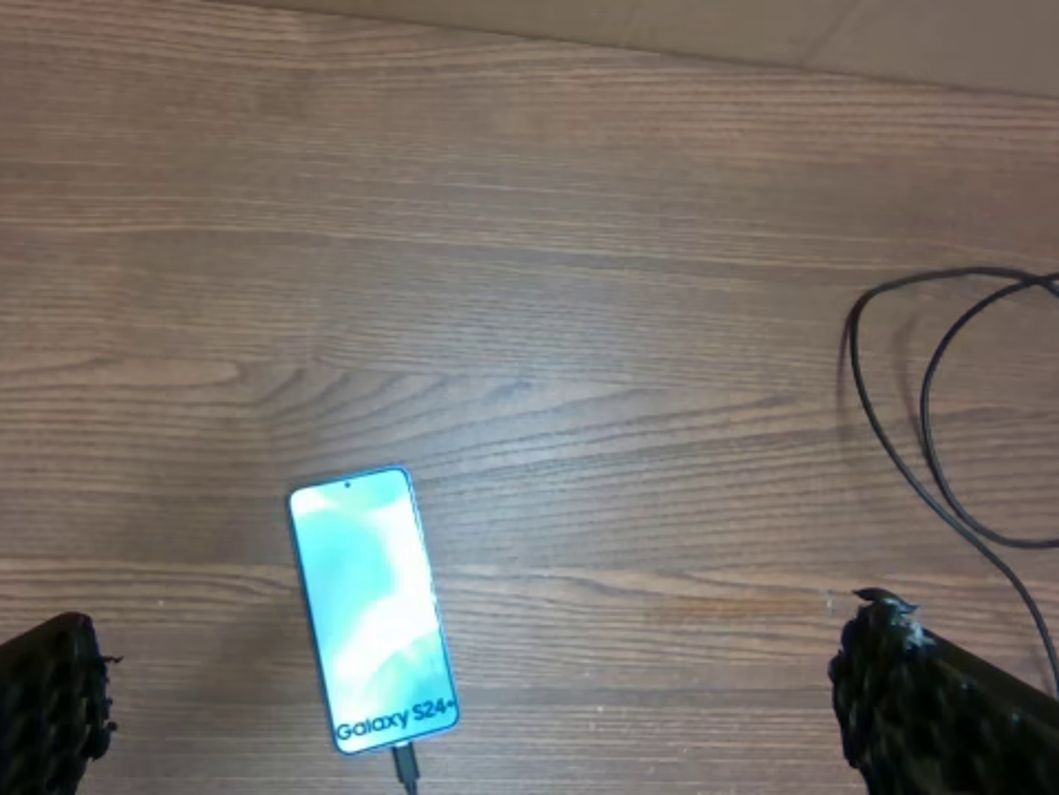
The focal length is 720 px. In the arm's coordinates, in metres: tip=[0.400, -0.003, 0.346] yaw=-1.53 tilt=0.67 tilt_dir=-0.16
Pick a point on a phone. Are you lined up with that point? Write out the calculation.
Phone: pixel (356, 531)
Going straight down, the gripper lands at: (358, 564)
Error right in the picture ≈ -0.002 m
Error up in the picture ≈ 0.020 m
Picture right, in the arm's axes = (cos(yaw), sin(yaw)) = (cos(-1.53), sin(-1.53)) = (0.041, -0.999)
Picture up, in the arm's axes = (-sin(yaw), cos(yaw)) = (0.999, 0.041)
Move = error right * picture right + error up * picture up = -0.002 * (0.041, -0.999) + 0.020 * (0.999, 0.041) = (0.020, 0.003) m
New position = tip + move = (0.400, -0.003) + (0.020, 0.003) = (0.420, 0.000) m
Distance to move = sqrt(0.020^2 + 0.003^2) = 0.02022 m
Lined up (within 0.02 m)? 0.02022 >= 0.02, so no
